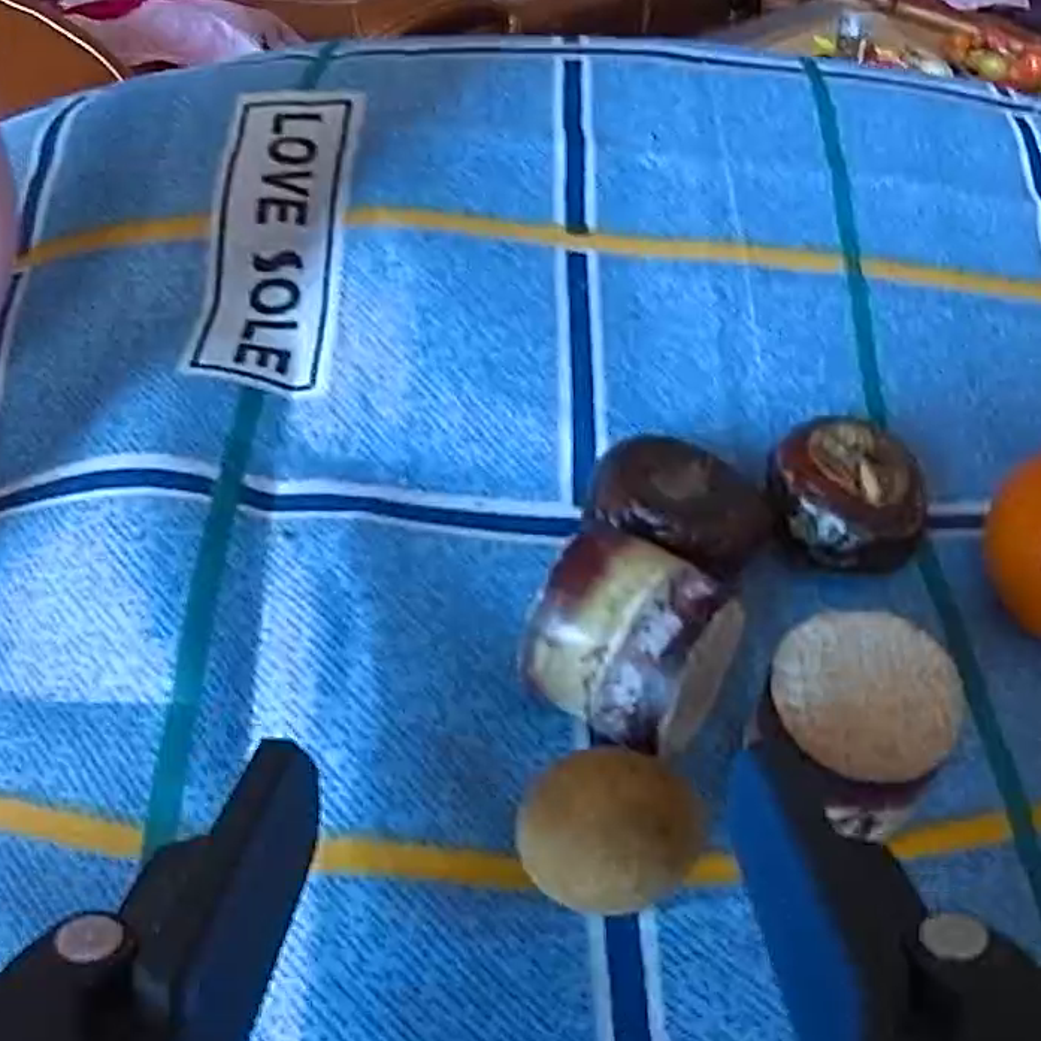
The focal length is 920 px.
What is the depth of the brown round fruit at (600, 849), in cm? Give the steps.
Real size ≈ 2.6 cm
Endpoints: (571, 908), (648, 755)
Size in the image = √((648 - 571)² + (908 - 755)²) = 171 px
Distance from the camera = focal length · real size / size in the image = 920 · 2.6 / 171 = 14.0 cm
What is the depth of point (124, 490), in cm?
18.2
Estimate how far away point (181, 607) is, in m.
0.166
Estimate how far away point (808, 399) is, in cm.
22.2
